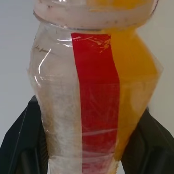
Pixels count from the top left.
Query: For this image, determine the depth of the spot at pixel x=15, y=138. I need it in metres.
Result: 0.060m
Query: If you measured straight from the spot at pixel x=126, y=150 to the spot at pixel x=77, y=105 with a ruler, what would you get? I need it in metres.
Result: 0.031m
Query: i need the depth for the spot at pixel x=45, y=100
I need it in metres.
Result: 0.062m
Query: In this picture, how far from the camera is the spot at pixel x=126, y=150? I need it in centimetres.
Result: 7.5cm
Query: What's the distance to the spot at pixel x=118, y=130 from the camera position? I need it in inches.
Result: 2.6in
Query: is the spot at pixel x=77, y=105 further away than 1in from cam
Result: yep
